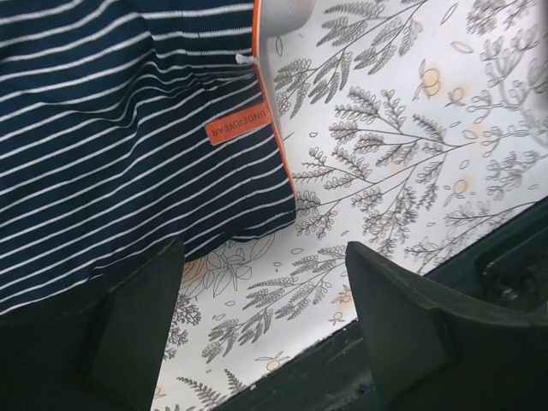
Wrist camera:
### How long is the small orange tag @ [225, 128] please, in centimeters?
3.0cm

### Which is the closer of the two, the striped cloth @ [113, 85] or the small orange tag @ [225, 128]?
the striped cloth

